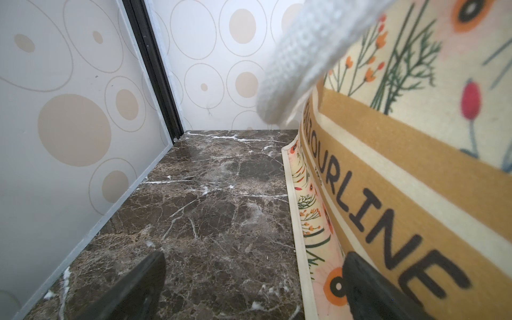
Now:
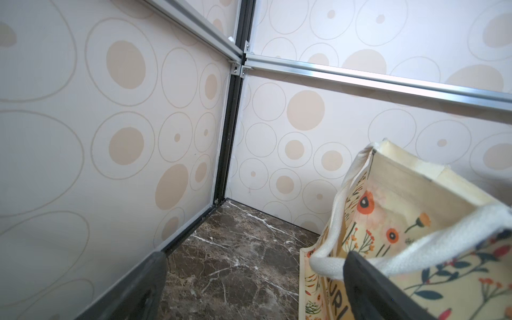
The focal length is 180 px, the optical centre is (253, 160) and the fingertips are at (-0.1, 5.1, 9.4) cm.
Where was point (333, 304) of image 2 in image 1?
[328, 181]
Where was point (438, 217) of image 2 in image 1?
out of view
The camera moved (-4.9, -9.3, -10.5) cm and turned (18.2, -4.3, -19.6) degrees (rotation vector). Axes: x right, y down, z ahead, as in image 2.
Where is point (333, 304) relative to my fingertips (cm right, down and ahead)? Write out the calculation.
In image 1: (328, 181)
Lens distortion: small, but non-square pixels can throw off triangulation
Depth ≈ 24.2 cm
Right of the camera ≈ 10.9 cm
Down from the camera ≈ 18.2 cm
From the fingertips = (right, down, depth) − fingertips = (10.9, 18.2, 24.2) − (-0.1, 5.1, 9.4) = (11.0, 13.1, 14.8) cm
If I closed now, would that point be between the fingertips? no
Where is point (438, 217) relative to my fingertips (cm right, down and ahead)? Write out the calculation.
In image 1: out of view, so can't triangulate
Depth ≈ 14.9 cm
Right of the camera ≈ 15.4 cm
Down from the camera ≈ 4.4 cm
From the fingertips = (right, down, depth) − fingertips = (15.4, 4.4, 14.9) − (-0.1, 5.1, 9.4) = (15.5, -0.7, 5.5) cm
If I closed now, would that point be between the fingertips? no
